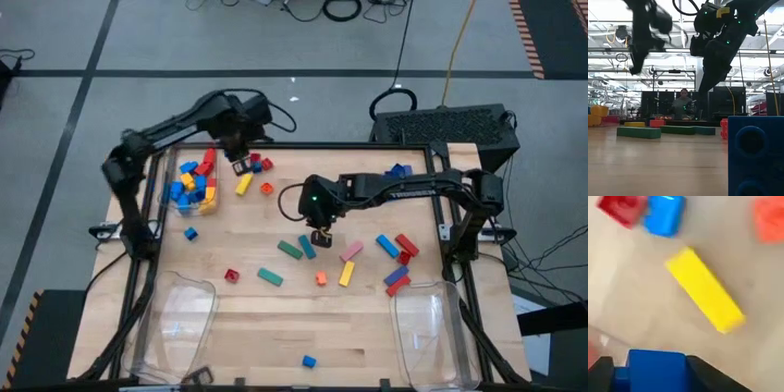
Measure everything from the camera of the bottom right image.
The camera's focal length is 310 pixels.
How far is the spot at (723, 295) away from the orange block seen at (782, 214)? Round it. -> Approx. 7 cm.
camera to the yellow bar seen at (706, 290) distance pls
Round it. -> Approx. 26 cm.
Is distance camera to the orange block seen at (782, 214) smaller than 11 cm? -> No.
